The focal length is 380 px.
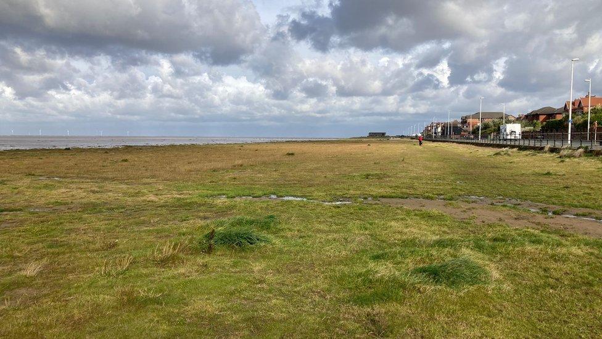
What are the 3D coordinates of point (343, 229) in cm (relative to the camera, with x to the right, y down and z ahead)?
(104, 145, 926)

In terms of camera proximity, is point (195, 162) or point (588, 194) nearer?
point (588, 194)

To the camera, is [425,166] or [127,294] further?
[425,166]

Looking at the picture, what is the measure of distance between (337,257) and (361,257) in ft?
1.50

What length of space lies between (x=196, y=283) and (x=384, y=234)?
4.58 meters

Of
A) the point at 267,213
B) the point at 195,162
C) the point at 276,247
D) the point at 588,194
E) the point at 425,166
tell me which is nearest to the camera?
the point at 276,247

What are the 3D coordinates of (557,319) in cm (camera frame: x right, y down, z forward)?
(318, 186, 473)

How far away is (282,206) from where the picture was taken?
12680mm

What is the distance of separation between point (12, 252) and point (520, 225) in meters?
11.5

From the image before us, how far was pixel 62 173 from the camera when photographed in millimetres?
25266

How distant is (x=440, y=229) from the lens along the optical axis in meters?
9.31

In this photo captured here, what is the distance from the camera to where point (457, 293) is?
549cm

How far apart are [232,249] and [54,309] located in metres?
3.19

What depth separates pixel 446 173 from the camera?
23469mm

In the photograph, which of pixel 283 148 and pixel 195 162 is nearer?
pixel 195 162

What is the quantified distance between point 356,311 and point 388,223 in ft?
16.6

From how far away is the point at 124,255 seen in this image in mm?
7008

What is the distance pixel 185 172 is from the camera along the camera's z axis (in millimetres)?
25812

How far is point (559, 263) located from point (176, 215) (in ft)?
30.8

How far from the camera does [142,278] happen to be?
5.97 metres

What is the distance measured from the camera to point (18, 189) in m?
17.0

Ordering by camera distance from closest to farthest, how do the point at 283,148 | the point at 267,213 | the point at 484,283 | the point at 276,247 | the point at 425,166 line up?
the point at 484,283, the point at 276,247, the point at 267,213, the point at 425,166, the point at 283,148

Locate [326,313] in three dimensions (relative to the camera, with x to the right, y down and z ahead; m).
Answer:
(0.33, 1.84, 4.89)
